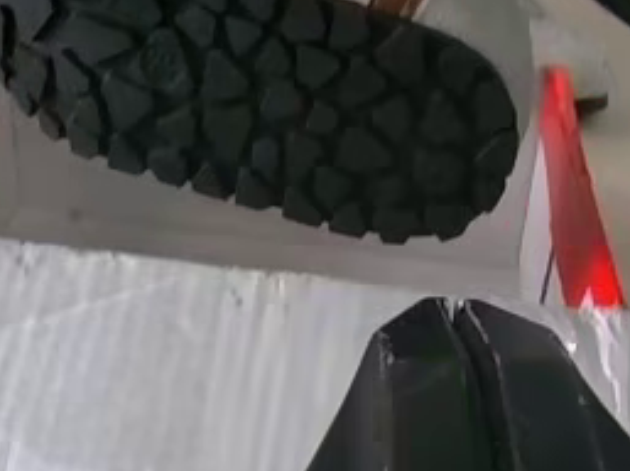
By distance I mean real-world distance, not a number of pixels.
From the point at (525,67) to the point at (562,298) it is 4.4 cm.
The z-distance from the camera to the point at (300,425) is 12.9 cm.
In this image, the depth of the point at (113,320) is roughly 13.9 cm.
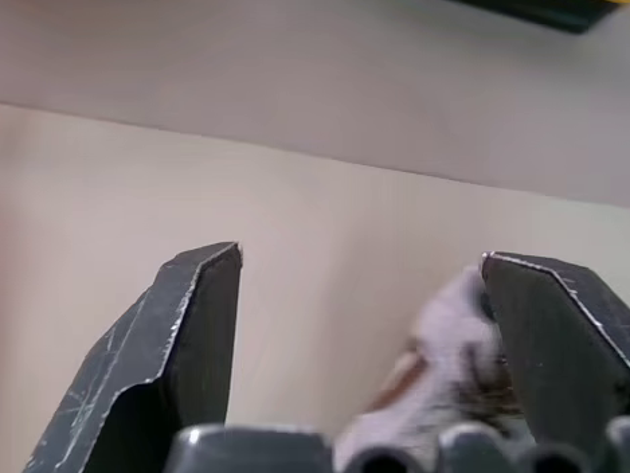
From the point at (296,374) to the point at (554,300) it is 11.8 cm.
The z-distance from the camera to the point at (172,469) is 5.5 cm.
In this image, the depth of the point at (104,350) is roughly 6.5 cm.
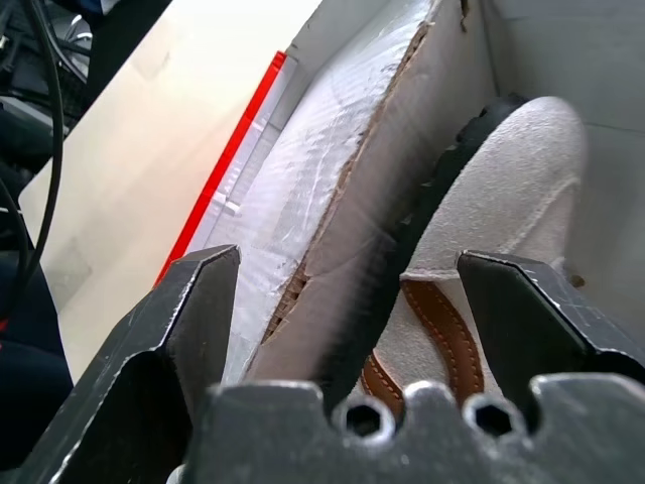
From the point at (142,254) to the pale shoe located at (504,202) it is 26.3 cm.
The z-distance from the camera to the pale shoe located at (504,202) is 11.8 cm.
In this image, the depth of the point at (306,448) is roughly 5.0 cm.
